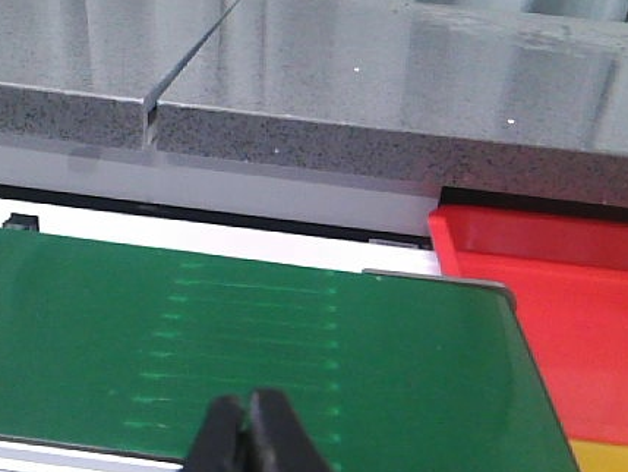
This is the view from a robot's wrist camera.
Operator: Between the green conveyor belt at (21,334) and the image centre, which has the larger pixel x-coordinate, the object or the centre?
Robot: The centre
Operator: Is the pixel column number of the green conveyor belt at (21,334) higher than that of the image's centre column?
Robot: No
